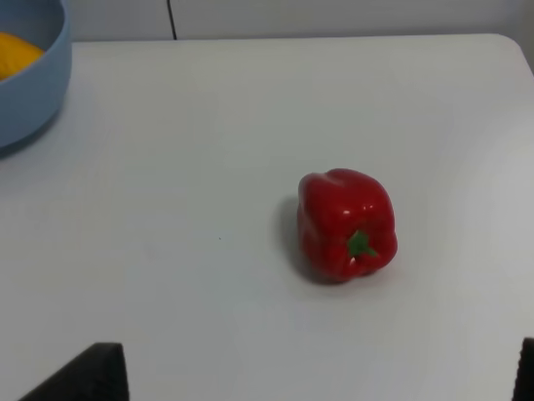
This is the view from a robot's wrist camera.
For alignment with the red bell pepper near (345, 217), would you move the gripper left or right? Confirmed: right.
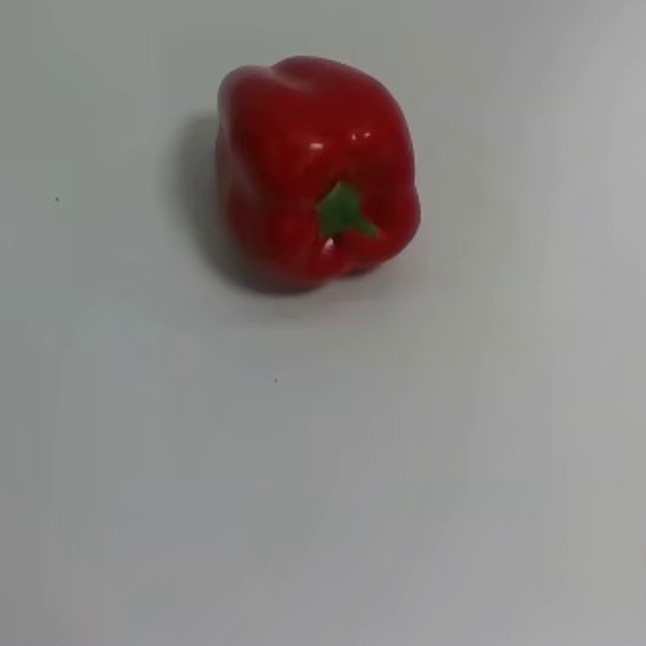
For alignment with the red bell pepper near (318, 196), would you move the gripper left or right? Confirmed: right.
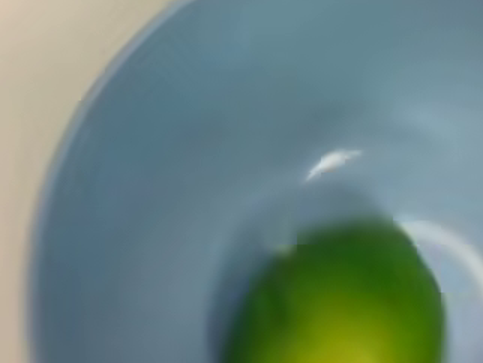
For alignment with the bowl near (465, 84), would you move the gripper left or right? Confirmed: right.
